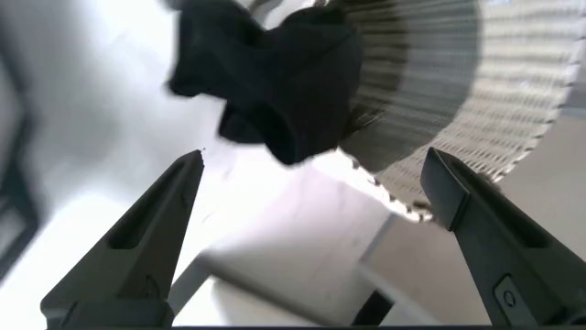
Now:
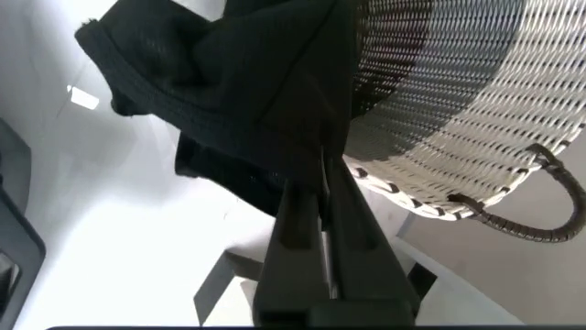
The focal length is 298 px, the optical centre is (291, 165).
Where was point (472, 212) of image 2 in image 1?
[431, 215]
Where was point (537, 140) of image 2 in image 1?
[482, 170]
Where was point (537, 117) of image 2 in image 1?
[483, 153]
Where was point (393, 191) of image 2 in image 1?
[374, 185]
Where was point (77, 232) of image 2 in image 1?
[57, 217]
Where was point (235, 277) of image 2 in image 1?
[210, 277]
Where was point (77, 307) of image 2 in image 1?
[38, 298]
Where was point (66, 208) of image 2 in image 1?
[52, 192]
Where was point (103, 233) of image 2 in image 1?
[83, 222]
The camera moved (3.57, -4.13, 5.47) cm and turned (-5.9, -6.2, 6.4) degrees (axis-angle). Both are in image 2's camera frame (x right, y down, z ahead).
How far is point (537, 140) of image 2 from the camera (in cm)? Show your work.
Same point in image 1: (482, 170)
Lens distortion: small
Corrected for the turn = (482, 170) rotated by (5.9, 6.2, -6.4) degrees = (530, 113)
Parallax in y = 113 − 140 = -27 px
Pixels from centre = 113 − 165 = -52 px
Depth = (focal length × move down − pixels from centre × move ahead) / parallax = (298 × (-4.13) − (-52) × 5.47) / (-27) = (-1230.74 − (-284.44)) / (-27) = -946.3 / (-27) = 35.0 cm
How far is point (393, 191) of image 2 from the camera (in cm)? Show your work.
Same point in image 1: (374, 185)
Lens distortion: small
Corrected for the turn = (374, 185) rotated by (5.9, 6.2, -6.4) degrees = (410, 143)
Parallax in y = 143 − 191 = -48 px
Pixels from centre = 143 − 165 = -22 px
Depth = (focal length × move down − pixels from centre × move ahead) / parallax = (298 × (-4.13) − (-22) × 5.47) / (-48) = (-1230.74 − (-120.34)) / (-48) = -1110.4 / (-48) = 23.1 cm
